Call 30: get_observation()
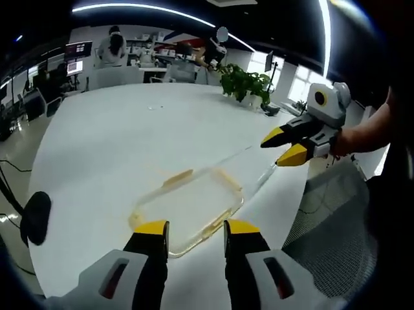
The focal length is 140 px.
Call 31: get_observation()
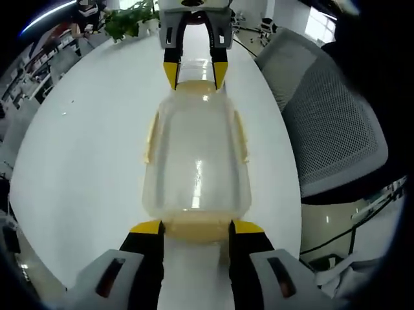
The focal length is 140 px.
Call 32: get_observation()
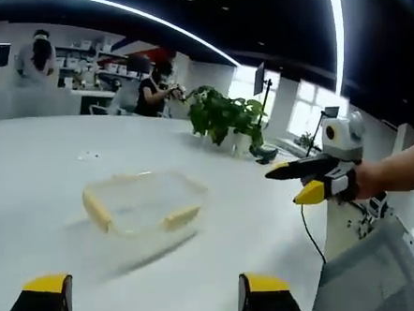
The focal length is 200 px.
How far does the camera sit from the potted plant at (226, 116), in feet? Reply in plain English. 2.6 ft or so.
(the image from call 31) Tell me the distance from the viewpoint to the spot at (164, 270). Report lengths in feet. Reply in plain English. That's 0.4 ft.
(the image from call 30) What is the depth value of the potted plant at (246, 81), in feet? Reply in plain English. The potted plant at (246, 81) sits about 2.3 ft away.
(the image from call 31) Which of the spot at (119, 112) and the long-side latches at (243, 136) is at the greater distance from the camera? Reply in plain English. The spot at (119, 112) is more distant.
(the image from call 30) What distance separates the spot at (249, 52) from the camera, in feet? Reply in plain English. Its depth is about 14.6 ft.
